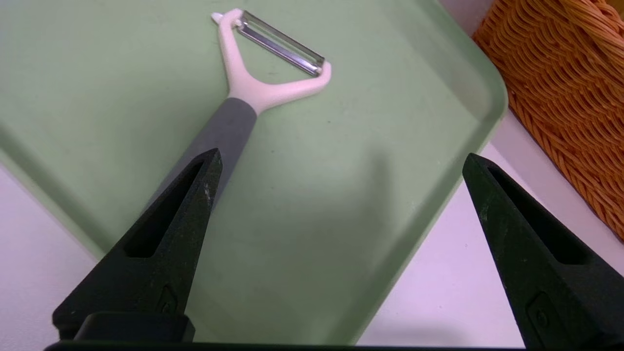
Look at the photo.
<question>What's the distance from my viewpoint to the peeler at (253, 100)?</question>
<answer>16.0 cm.</answer>
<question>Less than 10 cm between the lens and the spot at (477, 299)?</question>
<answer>Nope.</answer>
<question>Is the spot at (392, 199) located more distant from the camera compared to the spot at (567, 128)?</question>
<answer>Nope.</answer>
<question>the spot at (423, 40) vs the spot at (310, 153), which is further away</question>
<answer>The spot at (423, 40).</answer>
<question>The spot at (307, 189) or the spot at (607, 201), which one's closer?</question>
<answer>The spot at (307, 189).</answer>
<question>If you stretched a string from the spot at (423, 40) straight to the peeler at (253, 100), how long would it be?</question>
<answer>14.9 cm.</answer>
